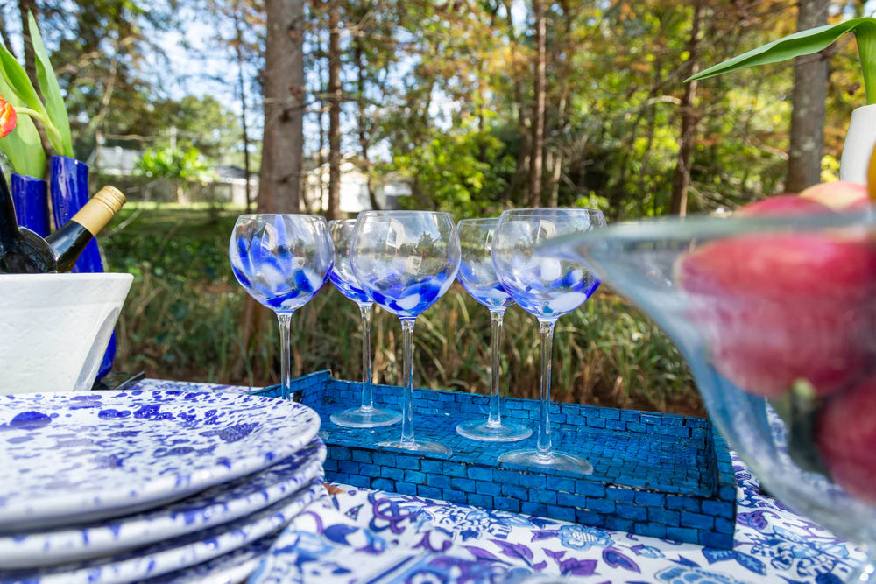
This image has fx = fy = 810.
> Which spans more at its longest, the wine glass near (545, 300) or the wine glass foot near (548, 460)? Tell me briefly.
I'd go with the wine glass.
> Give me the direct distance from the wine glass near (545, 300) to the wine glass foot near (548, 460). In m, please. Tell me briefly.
About 0.138 m, straight-line.
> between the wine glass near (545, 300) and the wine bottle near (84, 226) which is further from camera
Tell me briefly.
The more distant is the wine bottle.
